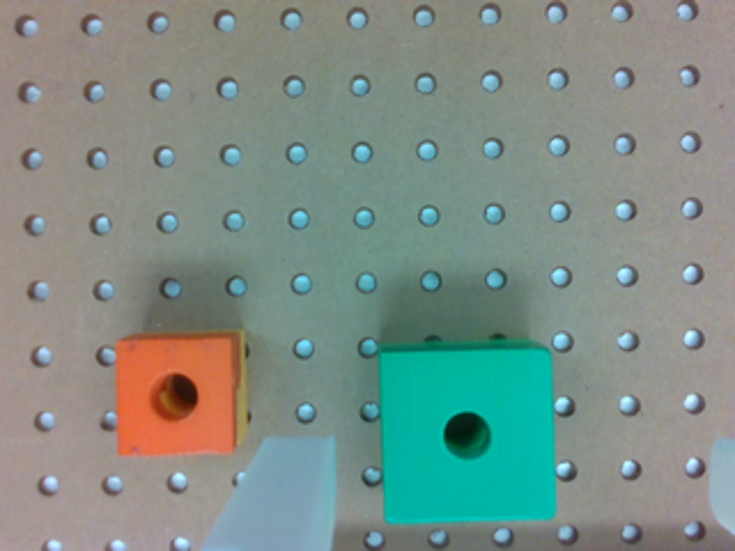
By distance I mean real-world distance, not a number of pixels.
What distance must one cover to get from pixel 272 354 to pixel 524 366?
0.10m

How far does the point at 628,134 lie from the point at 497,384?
0.364ft

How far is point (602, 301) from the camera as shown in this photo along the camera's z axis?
274 mm

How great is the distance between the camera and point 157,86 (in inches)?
10.70

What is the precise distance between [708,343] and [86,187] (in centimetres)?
24.7

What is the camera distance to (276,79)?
0.889 feet

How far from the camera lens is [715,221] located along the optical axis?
274mm

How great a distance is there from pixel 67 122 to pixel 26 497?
146mm

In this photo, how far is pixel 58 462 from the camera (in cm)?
27.6

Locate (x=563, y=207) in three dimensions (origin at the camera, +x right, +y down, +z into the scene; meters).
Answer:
(0.076, -0.026, 0.275)

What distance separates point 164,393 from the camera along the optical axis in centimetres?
25.6

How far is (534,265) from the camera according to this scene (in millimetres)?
274

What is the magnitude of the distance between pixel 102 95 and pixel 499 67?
6.02 inches

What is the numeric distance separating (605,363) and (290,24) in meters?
0.18

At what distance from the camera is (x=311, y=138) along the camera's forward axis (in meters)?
0.27

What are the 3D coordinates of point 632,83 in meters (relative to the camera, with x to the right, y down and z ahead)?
(0.101, -0.073, 0.272)

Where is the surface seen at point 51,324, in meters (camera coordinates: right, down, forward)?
(-0.122, 0.020, 0.274)

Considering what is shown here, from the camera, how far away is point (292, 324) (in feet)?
0.90
